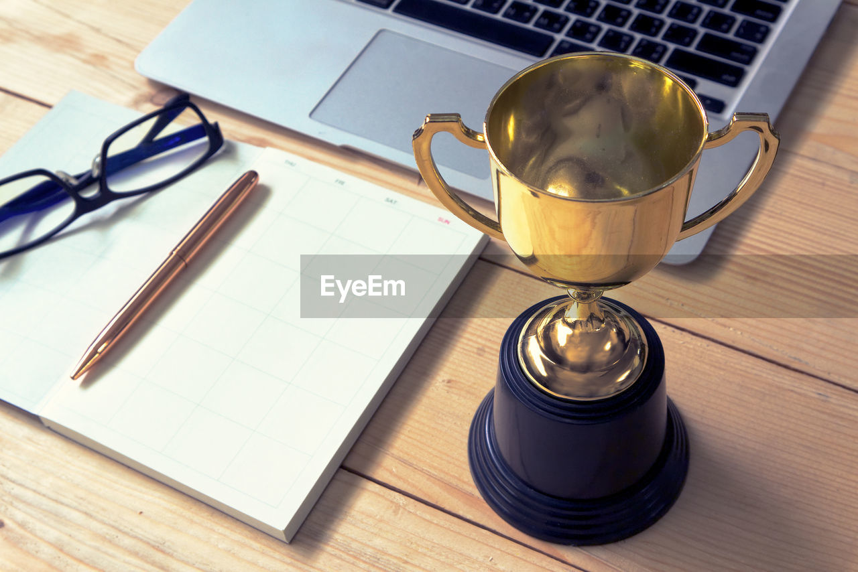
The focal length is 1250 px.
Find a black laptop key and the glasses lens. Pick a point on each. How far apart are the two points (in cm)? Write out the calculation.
Black laptop key: pixel (704, 67), depth ≈ 61.9 cm
Glasses lens: pixel (156, 150), depth ≈ 63.3 cm
Offset across the image ≈ 27.7 cm
Depth offset = 63.3 − 61.9 = 1.4 cm
Straight-line distance = √(offset across the image² + depth offset²) = √(27.7² + 1.4²) = 27.7 cm
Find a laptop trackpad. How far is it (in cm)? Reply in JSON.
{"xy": [413, 95], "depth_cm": 64.1}
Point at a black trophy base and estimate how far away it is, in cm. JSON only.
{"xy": [579, 453], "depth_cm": 48.8}
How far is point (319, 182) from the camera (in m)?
0.613
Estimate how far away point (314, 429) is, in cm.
53.2
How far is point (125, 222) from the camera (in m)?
0.610
